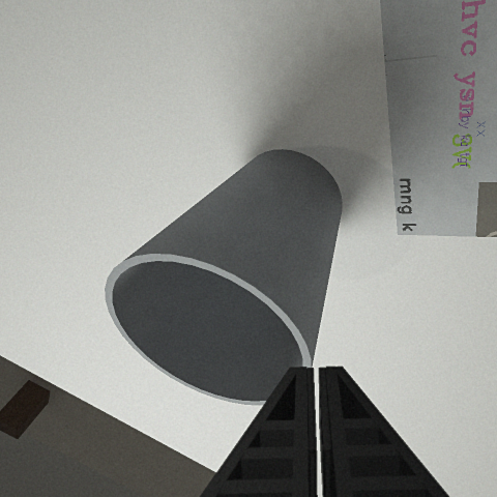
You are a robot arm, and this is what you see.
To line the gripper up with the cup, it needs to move 0.8 inches left.
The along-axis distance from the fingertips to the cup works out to 1.9 inches.
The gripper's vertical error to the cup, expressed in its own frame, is 0.9 inches up.
